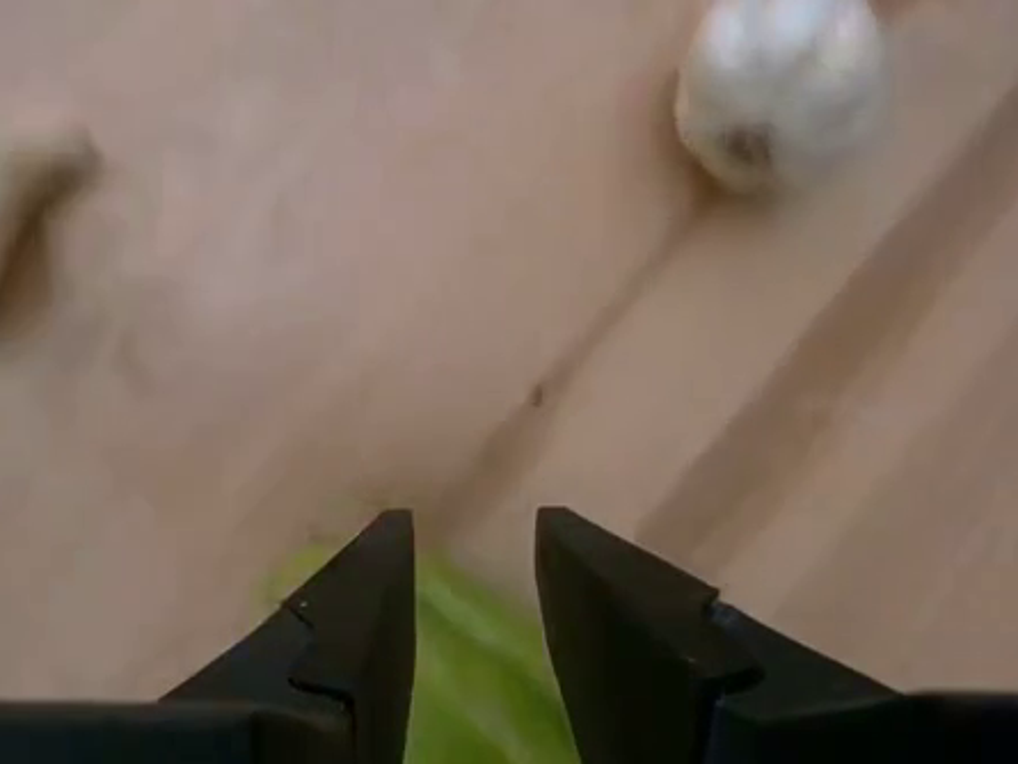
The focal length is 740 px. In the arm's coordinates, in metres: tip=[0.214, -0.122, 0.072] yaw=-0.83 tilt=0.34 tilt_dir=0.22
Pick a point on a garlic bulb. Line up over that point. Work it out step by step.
Garlic bulb: pixel (778, 92)
Spot straight below the gripper: (388, 479)
Gap right in the picture: about 0.081 m
Gap up in the picture: about 0.087 m
Picture right, in the arm's axes = (cos(yaw), sin(yaw)) = (cos(-0.83), sin(-0.83)) = (0.675, -0.738)
Picture up, in the arm's axes = (-sin(yaw), cos(yaw)) = (0.738, 0.675)
Move = gap right * picture right + gap up * picture up = 0.081 * (0.675, -0.738) + 0.087 * (0.738, 0.675) = (0.119, -0.001) m
Target = tip + move = (0.214, -0.122) + (0.119, -0.001) = (0.333, -0.123) m
Distance to move = sqrt(0.119^2 + (-0.001)^2) = 0.119 m
Already lined up (within 0.02 m)? 0.119 >= 0.02, so no
